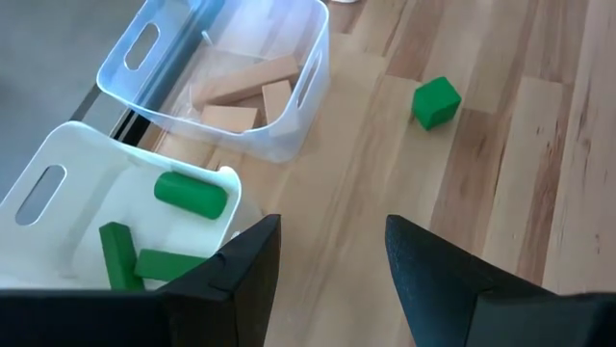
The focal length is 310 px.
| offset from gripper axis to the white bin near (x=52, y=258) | 25.6 cm left, 11.9 cm down |
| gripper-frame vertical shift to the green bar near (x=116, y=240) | 9.7 cm down |
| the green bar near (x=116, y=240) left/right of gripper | Left |
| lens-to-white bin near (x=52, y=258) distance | 29.4 cm |
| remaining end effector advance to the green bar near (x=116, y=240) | 15.0 cm |
